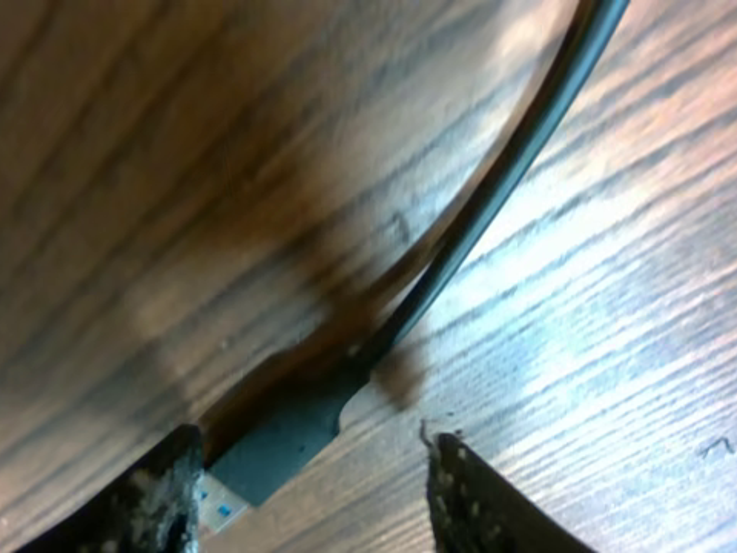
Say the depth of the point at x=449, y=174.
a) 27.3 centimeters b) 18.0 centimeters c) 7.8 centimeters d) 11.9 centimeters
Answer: c
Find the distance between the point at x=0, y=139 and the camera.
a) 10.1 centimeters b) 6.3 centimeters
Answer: b
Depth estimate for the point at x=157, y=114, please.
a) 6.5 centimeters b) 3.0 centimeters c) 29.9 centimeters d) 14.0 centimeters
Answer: a
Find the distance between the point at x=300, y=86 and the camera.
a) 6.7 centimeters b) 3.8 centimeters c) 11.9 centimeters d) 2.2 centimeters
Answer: a
